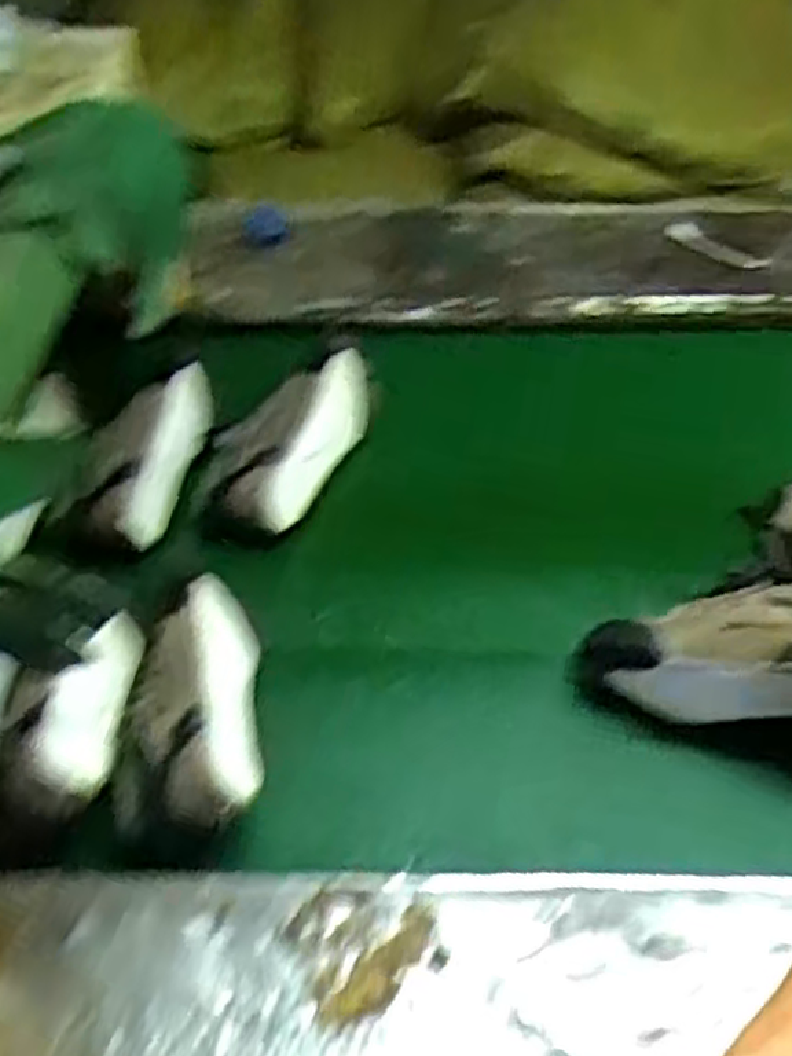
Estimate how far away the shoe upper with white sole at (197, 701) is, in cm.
95.6
